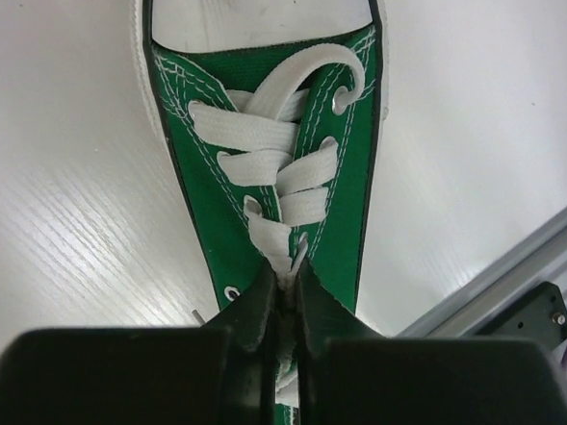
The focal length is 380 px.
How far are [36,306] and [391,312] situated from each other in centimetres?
24.6

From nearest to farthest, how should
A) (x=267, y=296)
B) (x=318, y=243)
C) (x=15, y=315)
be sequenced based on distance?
(x=267, y=296) → (x=318, y=243) → (x=15, y=315)

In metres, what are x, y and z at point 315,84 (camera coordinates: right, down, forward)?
(0.009, -0.038, 0.112)

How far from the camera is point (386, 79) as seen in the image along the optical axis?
24.8cm

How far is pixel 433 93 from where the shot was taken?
10.30 inches

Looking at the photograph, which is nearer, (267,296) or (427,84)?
(267,296)

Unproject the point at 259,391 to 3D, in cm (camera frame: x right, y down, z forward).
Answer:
(-0.4, 2.7, 5.7)

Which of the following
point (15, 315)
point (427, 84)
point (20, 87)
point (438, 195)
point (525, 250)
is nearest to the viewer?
point (20, 87)

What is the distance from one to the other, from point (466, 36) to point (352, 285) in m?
0.204

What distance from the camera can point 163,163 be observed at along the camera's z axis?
0.736 ft

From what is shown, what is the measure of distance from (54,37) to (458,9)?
24.7 cm

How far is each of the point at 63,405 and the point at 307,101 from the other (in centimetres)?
9.8

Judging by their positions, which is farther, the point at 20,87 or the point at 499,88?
the point at 499,88

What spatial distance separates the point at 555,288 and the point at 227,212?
13.43 inches

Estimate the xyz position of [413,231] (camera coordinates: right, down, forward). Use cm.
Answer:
(9.9, 1.4, 28.6)

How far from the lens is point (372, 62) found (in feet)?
0.402

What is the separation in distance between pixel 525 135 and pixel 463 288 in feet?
0.439

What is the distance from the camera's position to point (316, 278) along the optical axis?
0.381 feet

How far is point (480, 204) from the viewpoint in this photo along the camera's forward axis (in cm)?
29.8

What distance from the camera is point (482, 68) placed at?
267mm

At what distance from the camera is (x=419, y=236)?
0.289m

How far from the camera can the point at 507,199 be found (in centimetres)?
30.4

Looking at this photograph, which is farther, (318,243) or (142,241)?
(142,241)
